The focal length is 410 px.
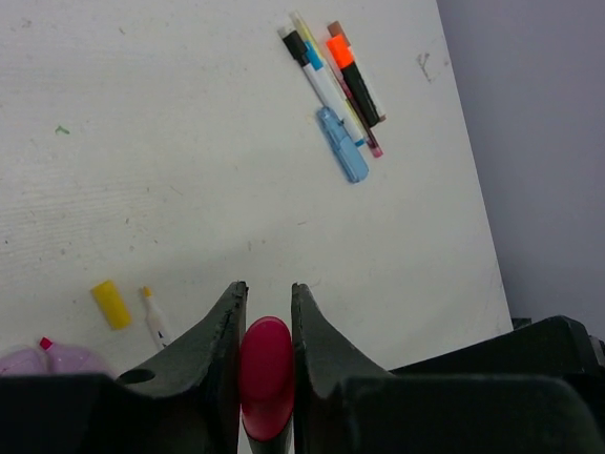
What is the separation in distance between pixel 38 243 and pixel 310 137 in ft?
0.829

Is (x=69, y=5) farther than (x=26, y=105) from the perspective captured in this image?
Yes

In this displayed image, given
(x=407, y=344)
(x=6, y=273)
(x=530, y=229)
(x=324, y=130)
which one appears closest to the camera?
(x=6, y=273)

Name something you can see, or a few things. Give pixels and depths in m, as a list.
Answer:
- loose yellow plastic cap (111,303): 0.256 m
- white table (115,124): 0.277 m

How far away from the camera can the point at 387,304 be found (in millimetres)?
450

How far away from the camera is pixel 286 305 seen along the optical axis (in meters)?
0.356

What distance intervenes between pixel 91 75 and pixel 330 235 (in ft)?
0.795

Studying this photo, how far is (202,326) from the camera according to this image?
0.331ft

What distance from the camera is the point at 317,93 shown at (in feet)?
1.366

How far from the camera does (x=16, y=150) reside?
0.775 ft

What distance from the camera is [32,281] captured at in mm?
233

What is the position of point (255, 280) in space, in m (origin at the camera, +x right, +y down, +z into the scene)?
(-0.039, 0.044, 0.338)

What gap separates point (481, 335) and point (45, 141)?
573 mm

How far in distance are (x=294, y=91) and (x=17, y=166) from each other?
24.6 cm

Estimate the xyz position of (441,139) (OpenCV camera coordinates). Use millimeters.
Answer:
(199, -125, 585)

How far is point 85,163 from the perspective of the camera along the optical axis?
261 mm

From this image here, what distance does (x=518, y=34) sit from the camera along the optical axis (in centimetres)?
61.8

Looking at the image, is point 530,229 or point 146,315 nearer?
point 146,315
